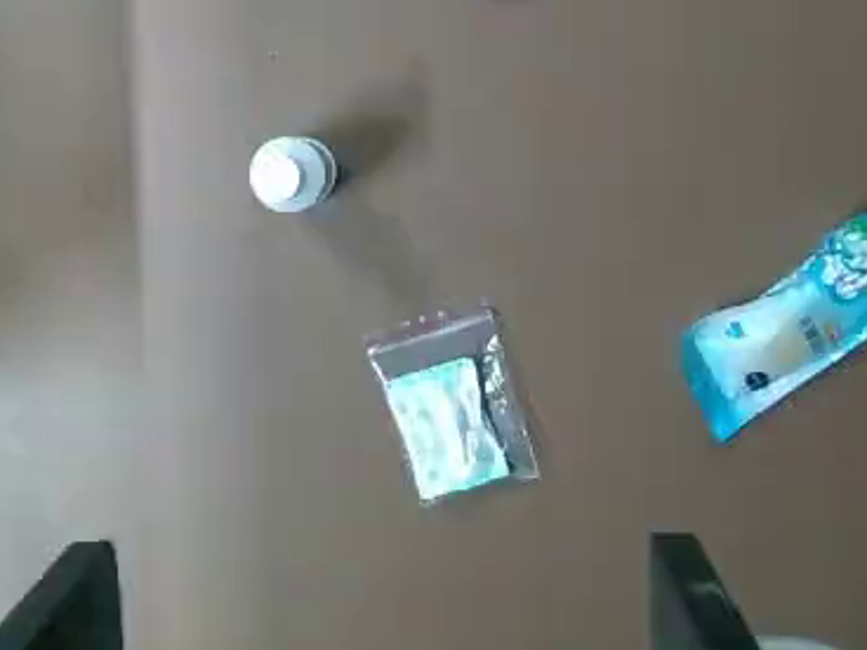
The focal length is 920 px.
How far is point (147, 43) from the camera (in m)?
0.610
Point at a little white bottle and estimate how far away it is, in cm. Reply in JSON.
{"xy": [290, 177], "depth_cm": 52.2}
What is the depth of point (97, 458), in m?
0.638
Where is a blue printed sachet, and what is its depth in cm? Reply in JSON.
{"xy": [804, 323], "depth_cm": 60.5}
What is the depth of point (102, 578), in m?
0.133
